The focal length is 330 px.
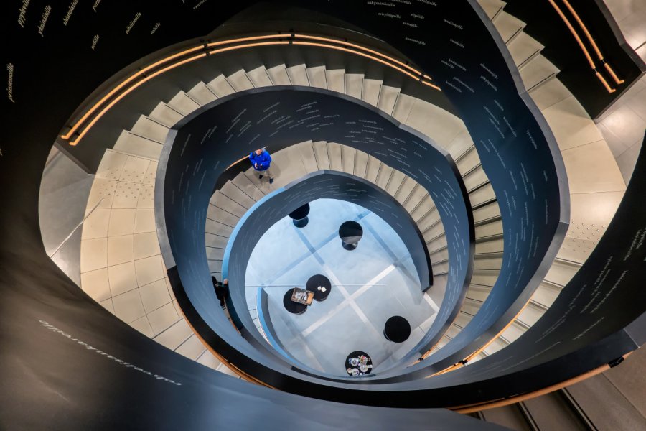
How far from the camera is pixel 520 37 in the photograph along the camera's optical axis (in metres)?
5.31

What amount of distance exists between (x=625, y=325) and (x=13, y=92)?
539 centimetres

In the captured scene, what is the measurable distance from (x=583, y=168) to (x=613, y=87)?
3.60 feet

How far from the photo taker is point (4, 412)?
110 centimetres

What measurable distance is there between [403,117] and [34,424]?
8.07 meters

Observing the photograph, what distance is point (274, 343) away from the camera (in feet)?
32.1

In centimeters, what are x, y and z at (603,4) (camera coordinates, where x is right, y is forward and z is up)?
(344, 402, 259)

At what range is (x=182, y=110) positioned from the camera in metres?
6.58

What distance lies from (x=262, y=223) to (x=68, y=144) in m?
5.35

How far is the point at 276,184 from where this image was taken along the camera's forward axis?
9797mm

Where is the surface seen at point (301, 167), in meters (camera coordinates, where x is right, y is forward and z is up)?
(-0.65, 10.10, 1.47)

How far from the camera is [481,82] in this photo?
16.3ft

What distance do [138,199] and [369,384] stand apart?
461 centimetres

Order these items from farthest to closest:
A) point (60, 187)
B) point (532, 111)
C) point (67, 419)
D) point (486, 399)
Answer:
point (60, 187) → point (532, 111) → point (486, 399) → point (67, 419)

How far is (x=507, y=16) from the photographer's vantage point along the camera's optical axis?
5398 millimetres

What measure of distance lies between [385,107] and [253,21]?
3.52 meters

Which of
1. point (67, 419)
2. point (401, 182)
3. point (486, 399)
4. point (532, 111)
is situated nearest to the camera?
point (67, 419)

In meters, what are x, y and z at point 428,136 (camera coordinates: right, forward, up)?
(2.50, 7.71, 1.87)

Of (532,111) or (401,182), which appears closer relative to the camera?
(532,111)

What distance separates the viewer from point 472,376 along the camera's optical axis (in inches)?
135

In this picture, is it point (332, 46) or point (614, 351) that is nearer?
point (614, 351)

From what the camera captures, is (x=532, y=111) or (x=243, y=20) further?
(x=243, y=20)

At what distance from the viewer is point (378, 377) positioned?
581 centimetres
